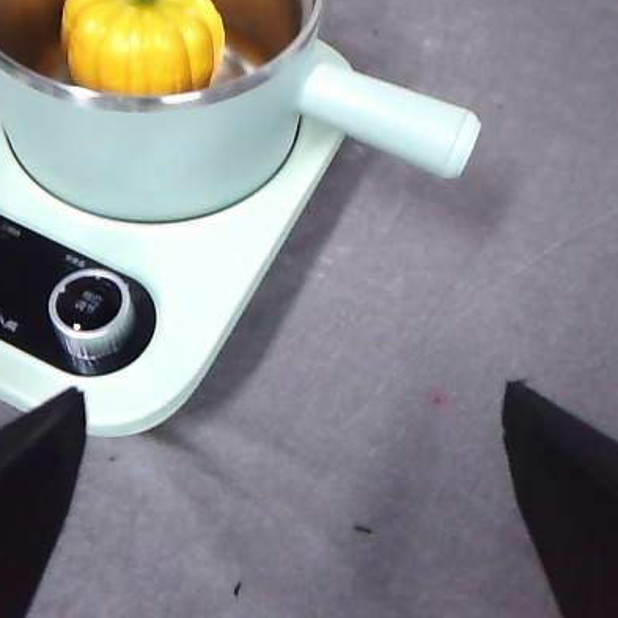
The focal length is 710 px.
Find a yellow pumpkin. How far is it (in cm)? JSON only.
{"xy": [142, 32], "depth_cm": 33.9}
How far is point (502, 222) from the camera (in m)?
0.43
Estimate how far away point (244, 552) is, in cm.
32.0
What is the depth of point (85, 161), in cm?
30.5
